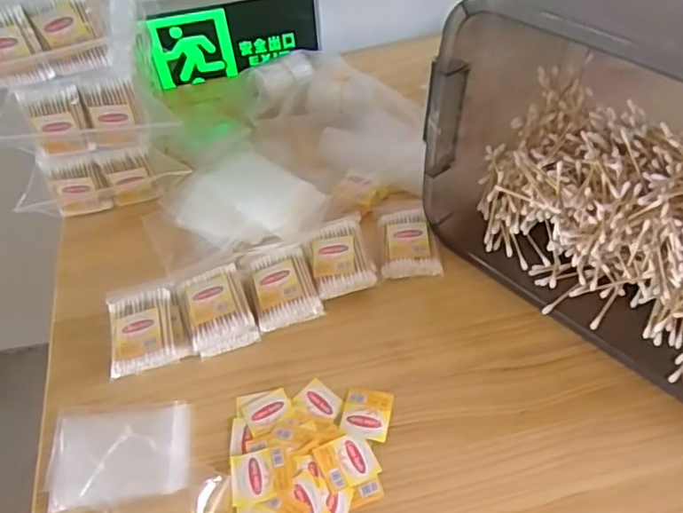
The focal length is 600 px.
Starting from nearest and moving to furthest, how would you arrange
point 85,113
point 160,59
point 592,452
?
1. point 592,452
2. point 85,113
3. point 160,59

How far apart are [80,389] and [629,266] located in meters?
0.49

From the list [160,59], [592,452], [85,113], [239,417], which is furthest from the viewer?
[160,59]

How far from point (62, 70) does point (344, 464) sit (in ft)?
1.44

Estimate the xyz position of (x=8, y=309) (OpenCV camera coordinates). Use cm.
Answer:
(-76.0, 12.0, 136.7)

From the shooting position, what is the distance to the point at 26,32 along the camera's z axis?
1.746 ft

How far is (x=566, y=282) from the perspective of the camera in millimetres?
541

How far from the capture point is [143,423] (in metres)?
0.47

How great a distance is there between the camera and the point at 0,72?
54.9cm

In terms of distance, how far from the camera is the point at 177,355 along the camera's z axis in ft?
1.69

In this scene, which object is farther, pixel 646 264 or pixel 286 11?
pixel 286 11

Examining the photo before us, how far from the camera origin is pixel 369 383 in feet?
1.67

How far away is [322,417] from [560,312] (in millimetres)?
226

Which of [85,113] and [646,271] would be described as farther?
[85,113]

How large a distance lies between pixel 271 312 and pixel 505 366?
8.08 inches

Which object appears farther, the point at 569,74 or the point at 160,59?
the point at 160,59

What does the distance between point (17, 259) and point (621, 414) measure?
135.4 cm

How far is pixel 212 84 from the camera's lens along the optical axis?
0.81 m

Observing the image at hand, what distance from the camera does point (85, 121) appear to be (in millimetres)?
587

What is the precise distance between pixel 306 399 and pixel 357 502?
0.10 meters

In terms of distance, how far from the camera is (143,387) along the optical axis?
51.6cm

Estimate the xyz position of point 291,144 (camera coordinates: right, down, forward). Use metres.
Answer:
(-0.056, -0.125, 0.666)

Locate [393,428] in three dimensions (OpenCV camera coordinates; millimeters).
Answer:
(42, 139, 484)
